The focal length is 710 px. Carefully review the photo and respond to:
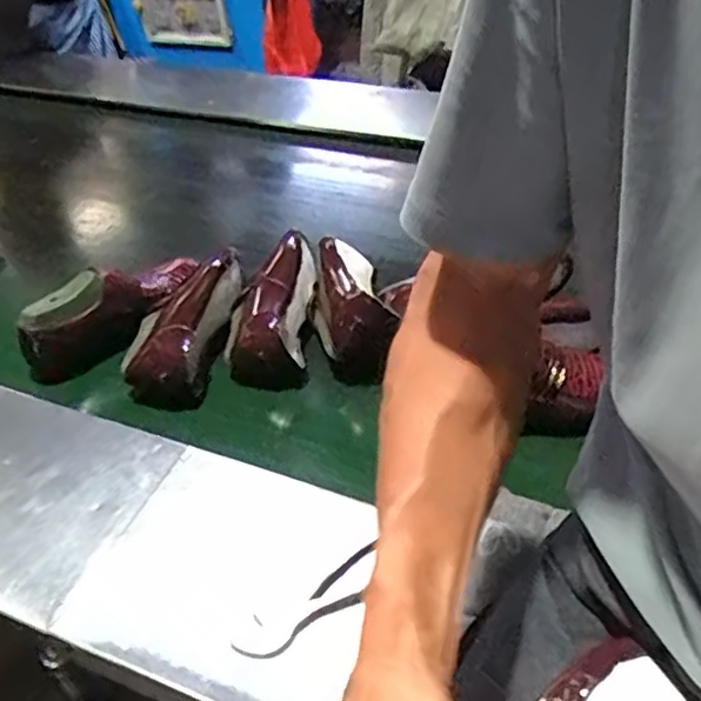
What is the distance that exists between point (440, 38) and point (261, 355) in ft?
3.63

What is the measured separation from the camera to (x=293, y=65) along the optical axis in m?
2.55

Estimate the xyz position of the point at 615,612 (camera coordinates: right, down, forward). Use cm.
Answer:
(14.7, 14.5, 39.3)

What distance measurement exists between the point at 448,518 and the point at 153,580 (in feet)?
1.23

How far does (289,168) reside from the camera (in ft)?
4.57

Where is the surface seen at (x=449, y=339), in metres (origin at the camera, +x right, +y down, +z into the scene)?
(0.057, -0.006, 0.406)

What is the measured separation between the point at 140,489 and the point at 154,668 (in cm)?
19.2

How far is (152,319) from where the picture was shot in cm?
87.5

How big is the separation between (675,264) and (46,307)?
0.76 meters

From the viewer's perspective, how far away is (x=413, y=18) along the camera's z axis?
5.390ft

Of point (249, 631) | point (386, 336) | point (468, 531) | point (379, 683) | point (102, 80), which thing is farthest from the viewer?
point (102, 80)

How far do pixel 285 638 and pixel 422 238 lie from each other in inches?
15.36

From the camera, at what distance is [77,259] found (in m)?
1.52

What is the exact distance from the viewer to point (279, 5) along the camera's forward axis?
2.64 meters

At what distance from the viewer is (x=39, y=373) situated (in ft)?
2.83

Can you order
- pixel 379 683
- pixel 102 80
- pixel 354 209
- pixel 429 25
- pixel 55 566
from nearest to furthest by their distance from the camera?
pixel 379 683, pixel 55 566, pixel 354 209, pixel 429 25, pixel 102 80

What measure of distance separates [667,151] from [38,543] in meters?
0.65

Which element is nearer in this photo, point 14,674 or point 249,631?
point 249,631

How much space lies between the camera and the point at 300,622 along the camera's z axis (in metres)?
0.60

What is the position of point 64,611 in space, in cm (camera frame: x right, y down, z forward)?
(-25.3, 23.0, 62.6)

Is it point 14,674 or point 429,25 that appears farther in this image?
point 429,25

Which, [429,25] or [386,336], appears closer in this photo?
[386,336]

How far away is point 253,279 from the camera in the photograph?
36.55 inches
